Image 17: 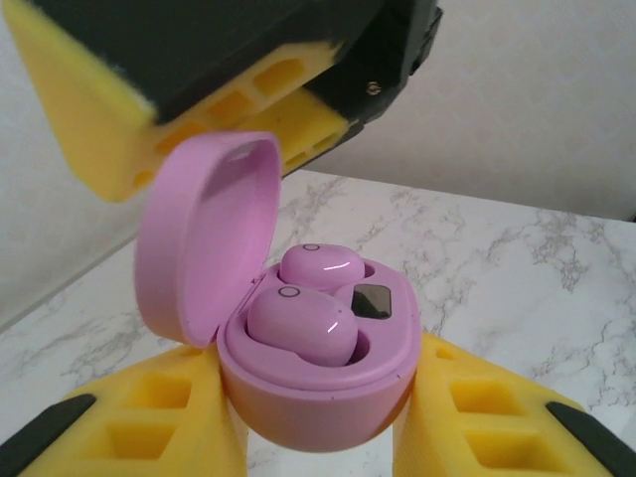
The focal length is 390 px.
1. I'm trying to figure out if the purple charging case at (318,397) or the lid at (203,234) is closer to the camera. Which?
That's the purple charging case.
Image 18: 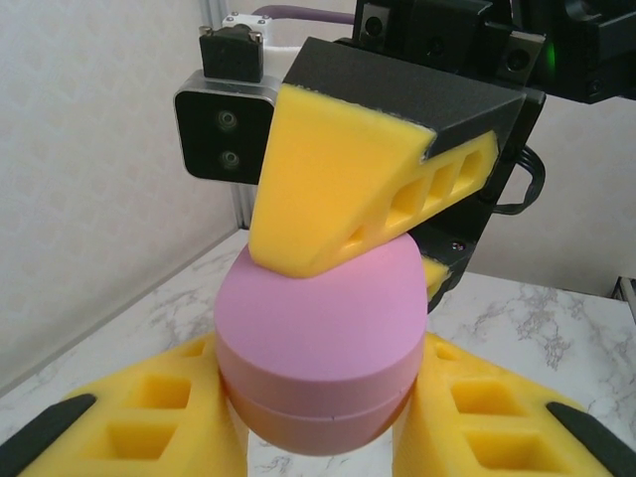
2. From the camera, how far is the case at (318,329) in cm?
It's 6 cm away.
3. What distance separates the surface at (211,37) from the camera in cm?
That's 15 cm.
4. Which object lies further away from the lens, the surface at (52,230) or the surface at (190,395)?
The surface at (52,230), it's more distant.
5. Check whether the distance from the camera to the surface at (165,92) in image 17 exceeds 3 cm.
yes
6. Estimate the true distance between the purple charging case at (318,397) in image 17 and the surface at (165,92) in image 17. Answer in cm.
approx 5 cm
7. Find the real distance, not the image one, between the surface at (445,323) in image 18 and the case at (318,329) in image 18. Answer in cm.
Around 53 cm.
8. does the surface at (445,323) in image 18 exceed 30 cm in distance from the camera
yes
